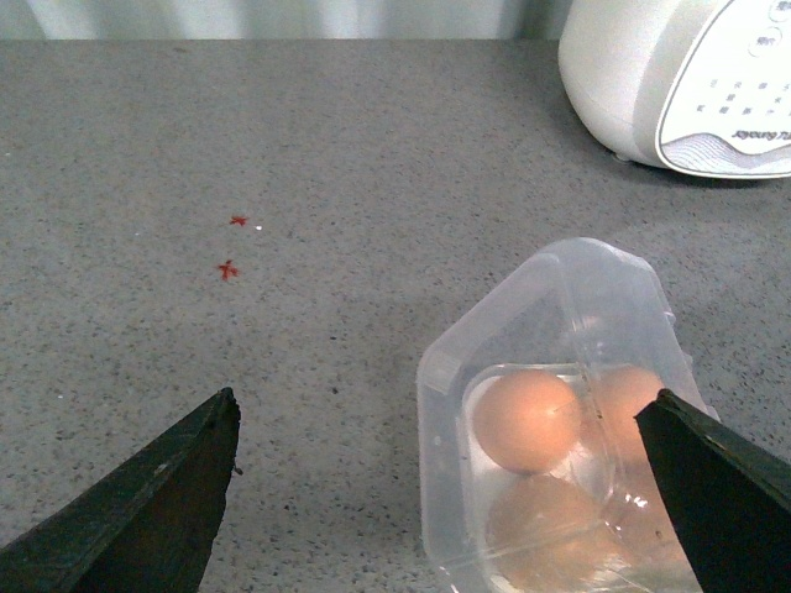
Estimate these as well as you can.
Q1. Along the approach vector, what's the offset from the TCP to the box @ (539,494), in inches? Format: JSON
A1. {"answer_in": 1.6}

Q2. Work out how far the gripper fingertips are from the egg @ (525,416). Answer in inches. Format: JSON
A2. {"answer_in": 4.0}

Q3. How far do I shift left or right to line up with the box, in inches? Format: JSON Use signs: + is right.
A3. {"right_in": 1.7}

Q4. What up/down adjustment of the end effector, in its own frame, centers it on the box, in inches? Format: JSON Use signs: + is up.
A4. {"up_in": -3.0}

